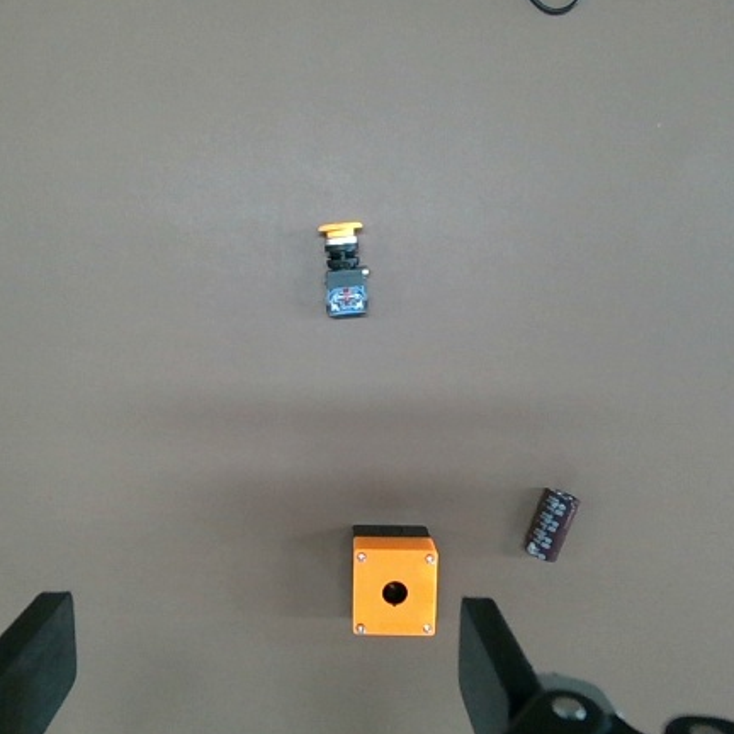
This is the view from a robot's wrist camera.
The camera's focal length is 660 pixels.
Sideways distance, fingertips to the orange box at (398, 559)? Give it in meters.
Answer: right by 0.084 m
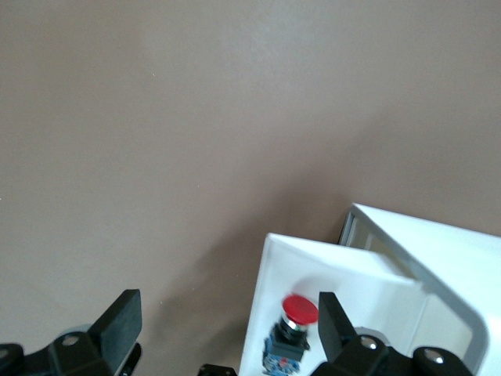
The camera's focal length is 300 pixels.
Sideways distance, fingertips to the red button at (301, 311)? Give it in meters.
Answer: right by 0.057 m
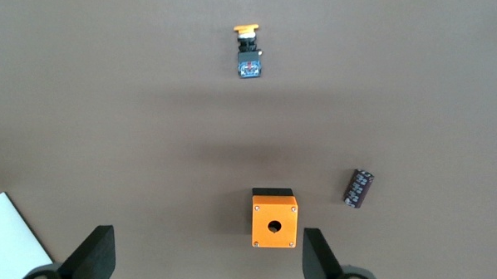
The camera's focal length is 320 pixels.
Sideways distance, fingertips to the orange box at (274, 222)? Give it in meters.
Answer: right by 0.084 m
